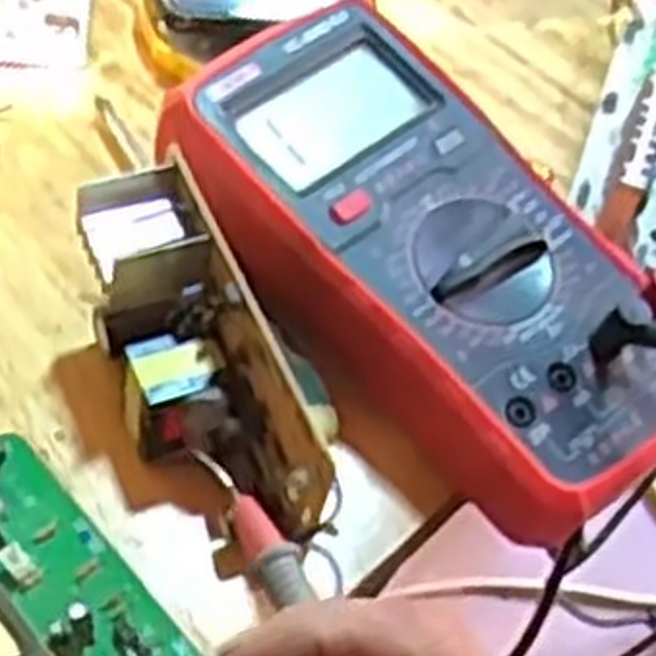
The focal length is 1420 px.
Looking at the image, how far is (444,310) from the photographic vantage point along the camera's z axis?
1.387 feet

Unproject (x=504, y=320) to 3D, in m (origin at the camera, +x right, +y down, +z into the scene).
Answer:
(0.053, -0.002, 0.427)

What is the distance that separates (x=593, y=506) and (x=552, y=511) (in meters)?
0.011

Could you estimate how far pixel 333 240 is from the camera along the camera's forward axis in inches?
16.84

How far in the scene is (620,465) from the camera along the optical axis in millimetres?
412

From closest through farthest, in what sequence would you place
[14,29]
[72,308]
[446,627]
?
[446,627]
[72,308]
[14,29]

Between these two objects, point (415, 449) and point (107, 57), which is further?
point (107, 57)

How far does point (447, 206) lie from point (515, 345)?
0.050 m

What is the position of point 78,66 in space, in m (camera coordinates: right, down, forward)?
(-0.091, -0.095, 0.514)

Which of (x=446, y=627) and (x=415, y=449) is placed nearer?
(x=446, y=627)

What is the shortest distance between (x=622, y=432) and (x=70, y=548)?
16.2 cm

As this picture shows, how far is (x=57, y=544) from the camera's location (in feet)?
1.300

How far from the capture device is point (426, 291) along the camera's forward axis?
0.423 meters

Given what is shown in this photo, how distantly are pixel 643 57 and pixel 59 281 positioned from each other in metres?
0.236

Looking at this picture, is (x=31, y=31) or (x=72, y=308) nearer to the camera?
(x=72, y=308)

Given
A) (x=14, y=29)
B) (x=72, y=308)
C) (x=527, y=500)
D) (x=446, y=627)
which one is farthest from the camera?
(x=14, y=29)

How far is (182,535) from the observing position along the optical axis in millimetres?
412

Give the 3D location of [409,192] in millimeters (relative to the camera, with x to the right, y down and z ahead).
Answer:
(25, -42, 441)

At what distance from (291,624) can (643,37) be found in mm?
304

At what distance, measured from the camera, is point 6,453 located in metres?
0.414

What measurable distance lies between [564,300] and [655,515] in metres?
0.679

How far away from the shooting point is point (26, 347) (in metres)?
0.446

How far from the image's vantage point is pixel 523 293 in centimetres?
43.3
